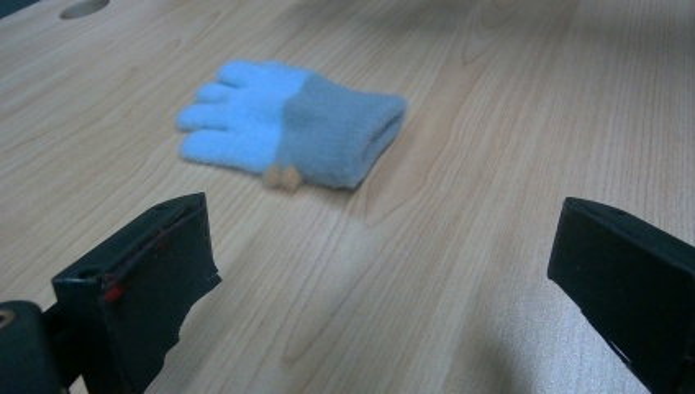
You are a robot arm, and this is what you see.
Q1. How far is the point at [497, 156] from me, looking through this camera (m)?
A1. 0.162 m

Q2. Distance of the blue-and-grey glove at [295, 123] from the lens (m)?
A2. 0.177 m

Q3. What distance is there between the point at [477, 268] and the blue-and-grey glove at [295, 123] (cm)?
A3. 10.7 cm

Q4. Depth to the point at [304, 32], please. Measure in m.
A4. 0.265 m

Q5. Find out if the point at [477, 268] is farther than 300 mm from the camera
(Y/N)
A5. N

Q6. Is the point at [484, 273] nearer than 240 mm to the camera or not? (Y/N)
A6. Y

